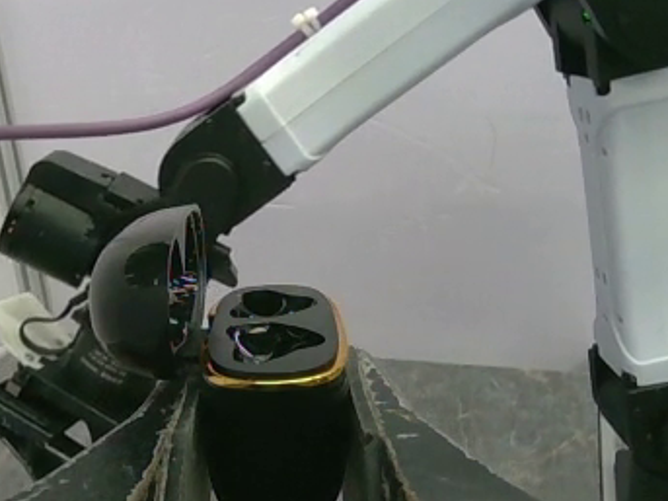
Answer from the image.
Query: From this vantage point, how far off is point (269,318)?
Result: 13.2 cm
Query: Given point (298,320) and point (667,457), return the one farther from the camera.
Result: Point (667,457)
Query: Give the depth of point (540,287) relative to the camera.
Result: 83.8 cm
